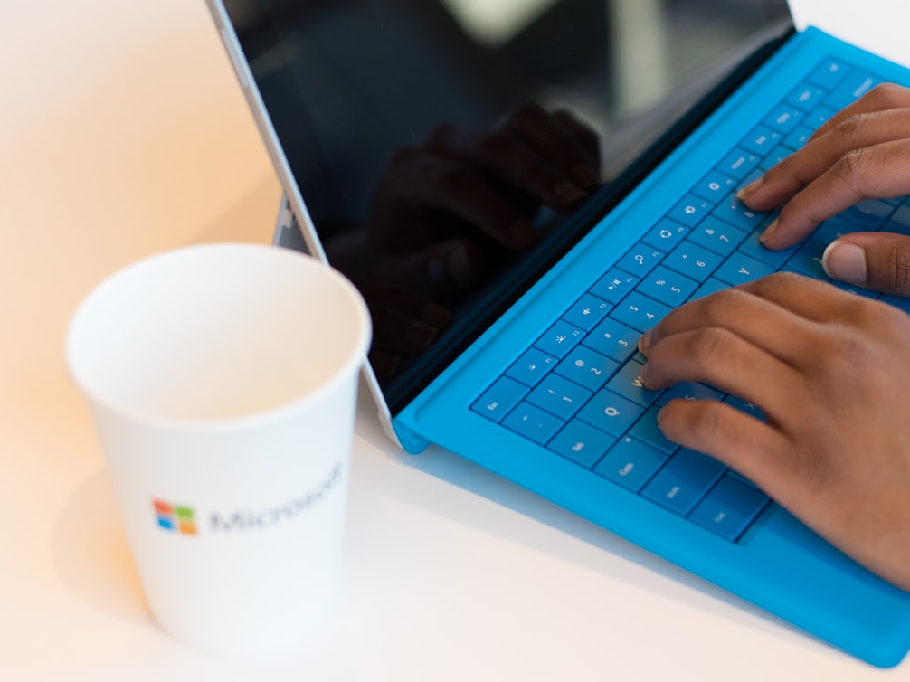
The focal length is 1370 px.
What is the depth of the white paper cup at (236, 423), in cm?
56.9
